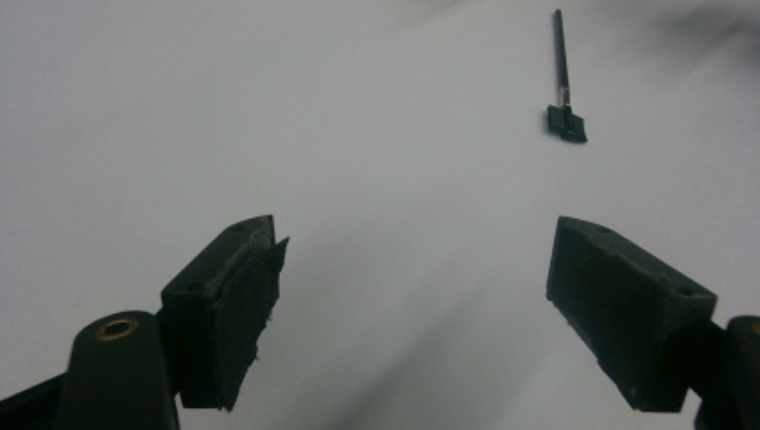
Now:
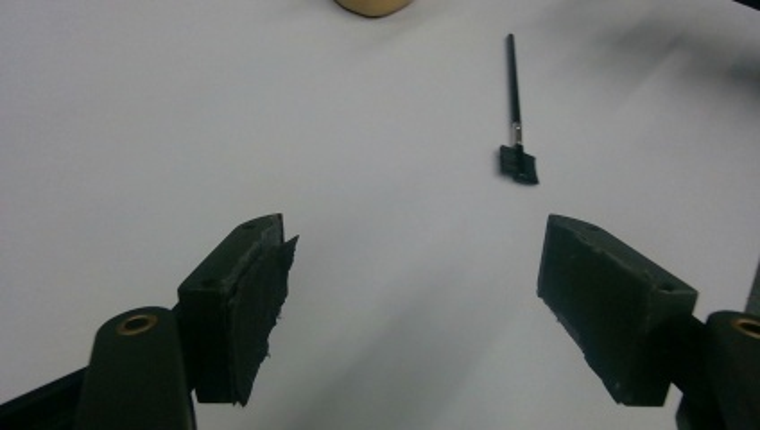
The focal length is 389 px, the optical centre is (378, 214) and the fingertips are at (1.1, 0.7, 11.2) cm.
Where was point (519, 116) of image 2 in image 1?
[567, 81]
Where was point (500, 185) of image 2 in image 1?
[546, 142]
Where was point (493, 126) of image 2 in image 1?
[540, 88]
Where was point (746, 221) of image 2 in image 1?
out of view
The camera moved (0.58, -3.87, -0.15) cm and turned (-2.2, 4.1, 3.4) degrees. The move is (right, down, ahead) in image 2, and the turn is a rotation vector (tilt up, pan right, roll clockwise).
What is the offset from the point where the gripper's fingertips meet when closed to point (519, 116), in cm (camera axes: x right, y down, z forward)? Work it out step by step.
In image 1: (567, 81)
Lens distortion: small
With the camera's turn undone = (567, 81) rotated by (2.2, -4.1, -3.4) degrees = (528, 58)
Shift in y = 58 - 116 = -58 px
Pixels from centre = 58 - 214 = -156 px
Depth = (focal length * move down - pixels from centre * move ahead) / shift = (389 * (-3.87) - (-156) * (-0.15)) / (-58) = (-1505.43 - 23.4) / (-58) = -1528.83 / (-58) = 26.4 cm
Right of the camera = (x - centre x) * depth / focal length = (519 - 378) * 26.4 / 389 = 9.6 cm
Down from the camera = (y - centre y) * depth / focal length = (116 - 214) * 26.4 / 389 = -6.7 cm
Offset = (right, down, depth) - fingertips = (9.6, -6.7, 26.4) - (1.1, 0.7, 11.2) = (8.5, -7.4, 15.2) cm
Between the fingers? no
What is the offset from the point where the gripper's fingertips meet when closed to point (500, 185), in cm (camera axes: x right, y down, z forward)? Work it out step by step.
In image 1: (546, 142)
Lens distortion: small
With the camera's turn undone = (546, 142) rotated by (2.2, -4.1, -3.4) degrees = (510, 120)
Shift in y = 120 - 185 = -65 px
Pixels from centre = 120 - 214 = -94 px
Depth = (focal length * move down - pixels from centre * move ahead) / shift = (389 * (-3.87) - (-94) * (-0.15)) / (-65) = (-1505.43 - 14.1) / (-65) = -1519.53 / (-65) = 23.4 cm
Right of the camera = (x - centre x) * depth / focal length = (500 - 378) * 23.4 / 389 = 7.3 cm
Down from the camera = (y - centre y) * depth / focal length = (185 - 214) * 23.4 / 389 = -1.7 cm
Offset = (right, down, depth) - fingertips = (7.3, -1.7, 23.4) - (1.1, 0.7, 11.2) = (6.2, -2.4, 12.2) cm
Between the fingers? no
